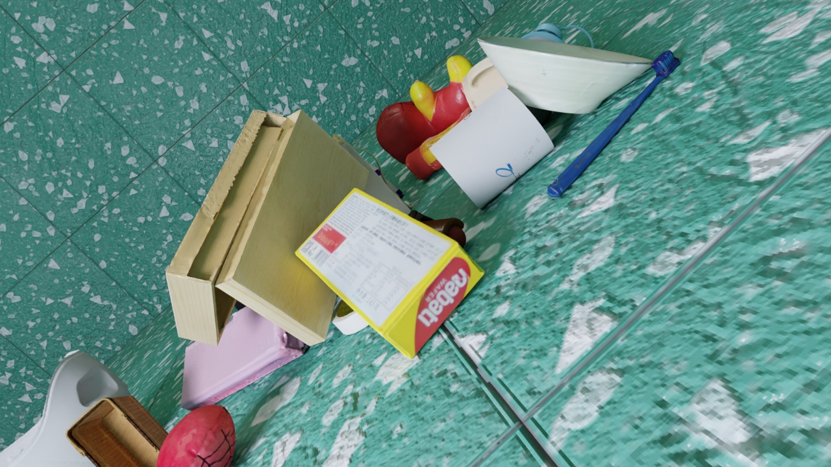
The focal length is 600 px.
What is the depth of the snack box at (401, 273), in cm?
52.9
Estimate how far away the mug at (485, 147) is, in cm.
63.1
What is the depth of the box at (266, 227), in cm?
65.9
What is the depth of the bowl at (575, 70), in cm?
61.2
